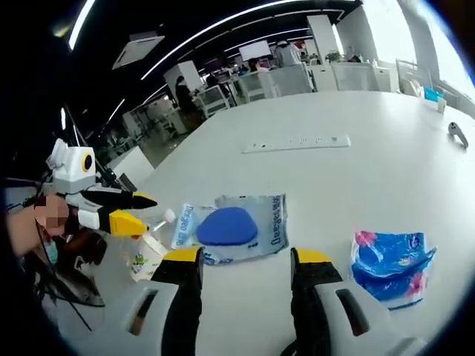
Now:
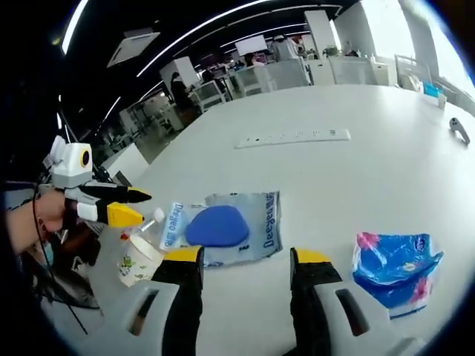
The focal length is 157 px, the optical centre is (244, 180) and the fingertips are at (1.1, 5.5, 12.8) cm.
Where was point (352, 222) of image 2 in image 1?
[351, 221]
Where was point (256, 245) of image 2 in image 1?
[264, 242]
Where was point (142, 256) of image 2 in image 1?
[155, 254]
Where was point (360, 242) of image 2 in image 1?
[358, 240]
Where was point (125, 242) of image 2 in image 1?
[136, 241]
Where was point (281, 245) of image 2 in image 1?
[288, 242]
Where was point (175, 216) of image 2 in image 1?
[186, 218]
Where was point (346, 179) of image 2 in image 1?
[347, 182]
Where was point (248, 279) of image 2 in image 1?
[256, 273]
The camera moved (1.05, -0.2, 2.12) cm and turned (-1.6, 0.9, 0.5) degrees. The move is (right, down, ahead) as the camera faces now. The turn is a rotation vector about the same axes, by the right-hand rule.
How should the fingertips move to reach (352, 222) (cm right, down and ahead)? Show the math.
In image 1: (351, 221)
Lens distortion: too large to triangulate
Depth ≈ 17.3 cm
Right of the camera ≈ 14.9 cm
Down from the camera ≈ 5.7 cm
From the fingertips = (right, down, depth) − fingertips = (14.9, 5.7, 17.3) − (1.1, 5.5, 12.8) = (13.8, 0.2, 4.5) cm
Is that point where the fingertips would close? no
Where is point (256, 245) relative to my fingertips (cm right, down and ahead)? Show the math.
In image 1: (264, 242)
Lens distortion: small
With the camera's turn undone = (264, 242) rotated by (1.6, -0.9, -0.5) degrees = (262, 237)
Disparity in y = 237 − 245 = -8 px, too small to triangulate
Depth ≈ 19.7 cm
Right of the camera ≈ 1.6 cm
Down from the camera ≈ 8.6 cm
From the fingertips = (right, down, depth) − fingertips = (1.6, 8.6, 19.7) − (1.1, 5.5, 12.8) = (0.5, 3.1, 6.9) cm
Is that point where the fingertips would close? no
